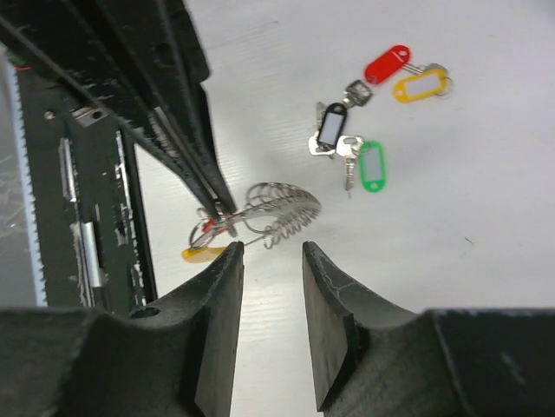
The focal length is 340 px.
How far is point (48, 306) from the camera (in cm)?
36.3
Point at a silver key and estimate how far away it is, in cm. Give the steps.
Location: (357, 93)
Opposite edges: (345, 106), (366, 85)
Size in the image = sqrt((366 - 345)^2 + (106 - 85)^2) = 30 px
Physical size ≈ 2.8 cm
Depth = focal length * physical size / size in the image = 340 * 2.8 / 30 = 31.7 cm
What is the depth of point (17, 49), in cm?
12.4
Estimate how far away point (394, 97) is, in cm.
31.9
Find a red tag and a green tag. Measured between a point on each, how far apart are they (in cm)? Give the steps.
Red tag: at (392, 61), depth ≈ 31.8 cm
Green tag: at (370, 158), depth ≈ 31.9 cm
Difference in the image plane ≈ 9.4 cm
Depth difference = 31.9 - 31.8 = 0.1 cm
Distance = sqrt(difference in the image plane^2 + depth difference^2) = sqrt(9.4^2 + 0.1^2) = 9.4 cm
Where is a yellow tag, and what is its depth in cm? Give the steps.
Location: (417, 87)
Opposite edges: (393, 95), (447, 76)
Size in the image = sqrt((447 - 393)^2 + (95 - 76)^2) = 57 px
Physical size ≈ 5.1 cm
Depth = focal length * physical size / size in the image = 340 * 5.1 / 57 = 30.4 cm
